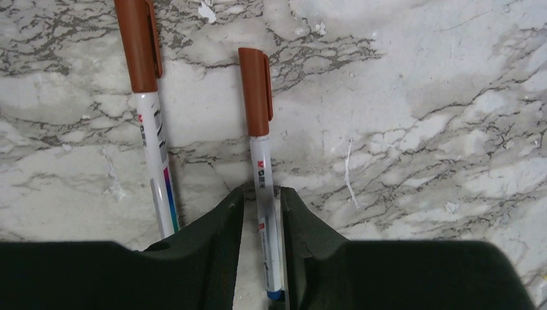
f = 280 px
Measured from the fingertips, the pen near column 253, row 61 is 0.067 m away.
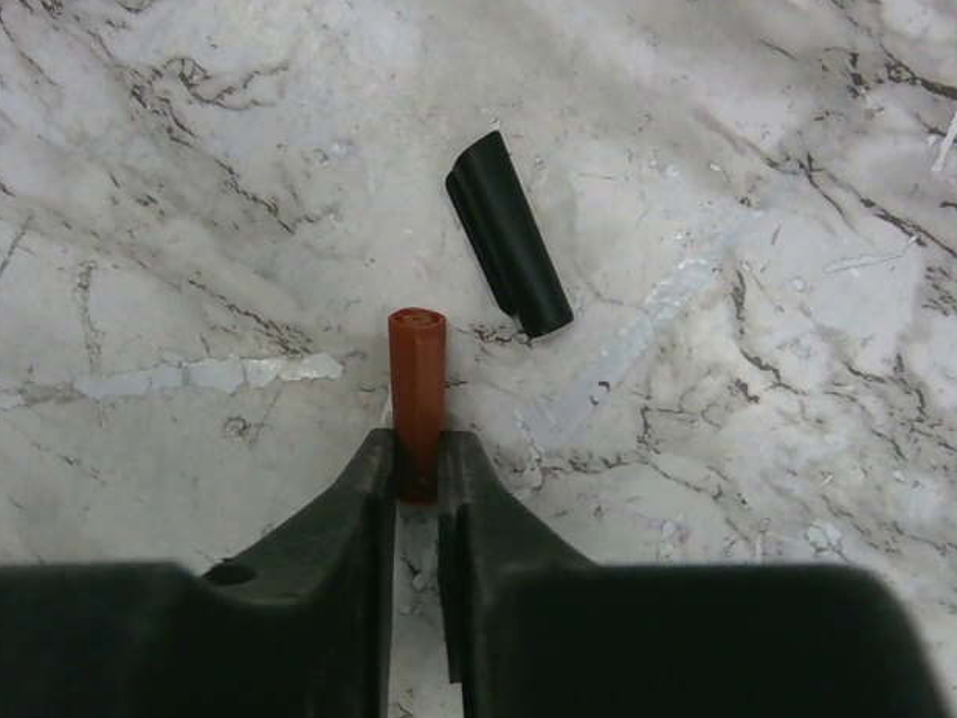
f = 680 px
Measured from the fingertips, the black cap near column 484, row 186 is 0.057 m away.
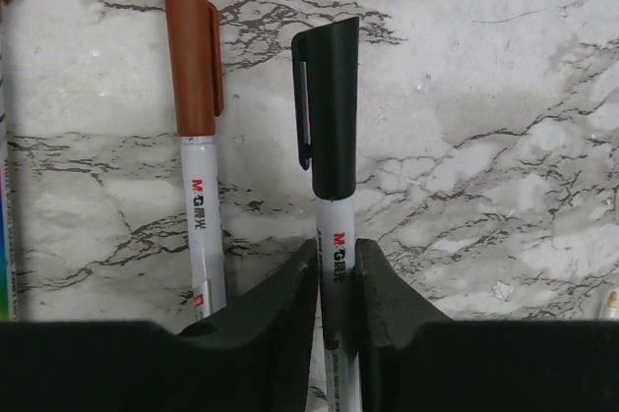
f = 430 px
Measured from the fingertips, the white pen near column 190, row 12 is 0.086 m away.
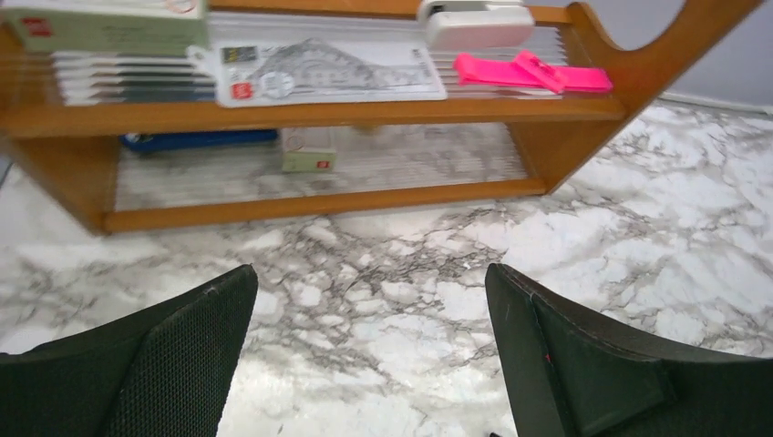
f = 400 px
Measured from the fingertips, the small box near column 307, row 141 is 0.284 m away.
